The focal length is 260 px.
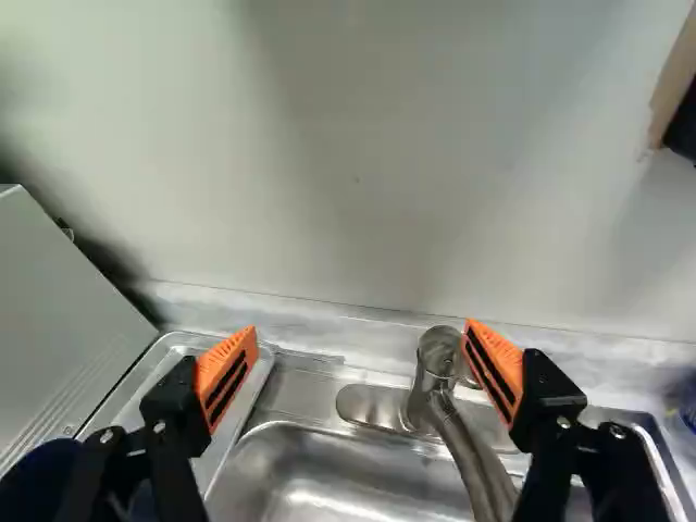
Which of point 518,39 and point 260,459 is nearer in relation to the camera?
point 518,39

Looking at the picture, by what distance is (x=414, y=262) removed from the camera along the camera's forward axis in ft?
1.08

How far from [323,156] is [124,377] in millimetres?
481

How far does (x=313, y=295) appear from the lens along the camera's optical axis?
16.43 inches

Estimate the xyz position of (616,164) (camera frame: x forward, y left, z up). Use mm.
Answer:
(214, -218, 91)

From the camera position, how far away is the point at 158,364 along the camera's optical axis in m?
0.46

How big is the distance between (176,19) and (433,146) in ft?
0.79

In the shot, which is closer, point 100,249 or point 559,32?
point 559,32

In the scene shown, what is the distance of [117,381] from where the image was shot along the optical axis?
41.8 centimetres

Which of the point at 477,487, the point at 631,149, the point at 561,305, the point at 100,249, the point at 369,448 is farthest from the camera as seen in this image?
the point at 100,249

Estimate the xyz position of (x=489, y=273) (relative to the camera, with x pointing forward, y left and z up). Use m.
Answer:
(0.318, -0.162, -0.002)

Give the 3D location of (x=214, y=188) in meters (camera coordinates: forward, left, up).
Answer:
(0.316, 0.174, 0.102)

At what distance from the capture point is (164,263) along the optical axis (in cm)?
44.4

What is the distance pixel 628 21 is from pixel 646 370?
402 millimetres

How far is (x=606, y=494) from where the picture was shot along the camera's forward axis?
0.09 m

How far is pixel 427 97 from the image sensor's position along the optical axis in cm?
21.0

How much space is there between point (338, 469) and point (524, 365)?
17.39 inches

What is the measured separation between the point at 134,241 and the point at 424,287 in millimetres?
465

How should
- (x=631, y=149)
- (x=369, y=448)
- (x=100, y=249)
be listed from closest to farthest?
(x=631, y=149), (x=369, y=448), (x=100, y=249)

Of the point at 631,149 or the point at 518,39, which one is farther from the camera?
the point at 631,149

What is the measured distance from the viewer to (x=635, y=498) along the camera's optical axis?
0.08 metres

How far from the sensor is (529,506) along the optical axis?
78 millimetres

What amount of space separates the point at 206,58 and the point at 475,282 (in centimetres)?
36.4
